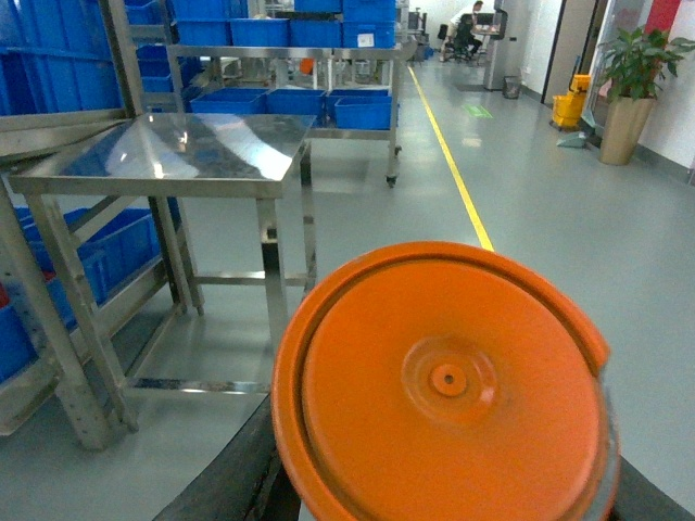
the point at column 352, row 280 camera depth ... 7 cm.
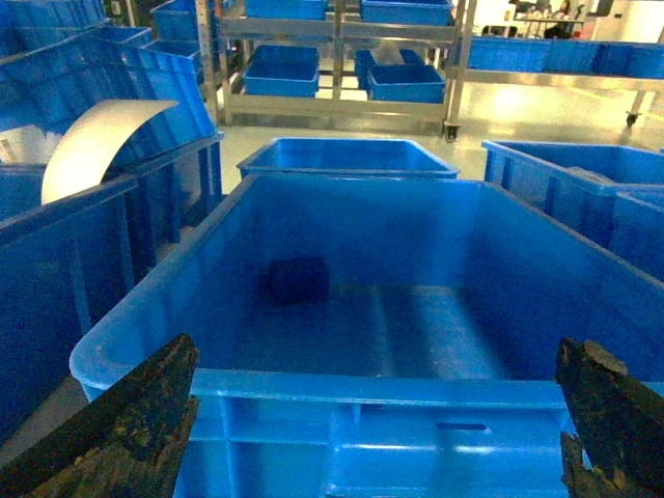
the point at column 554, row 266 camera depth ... 38 cm.
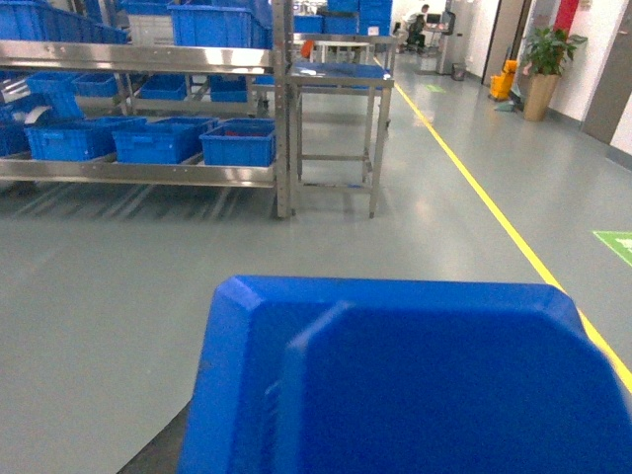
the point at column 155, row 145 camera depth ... 203 cm.
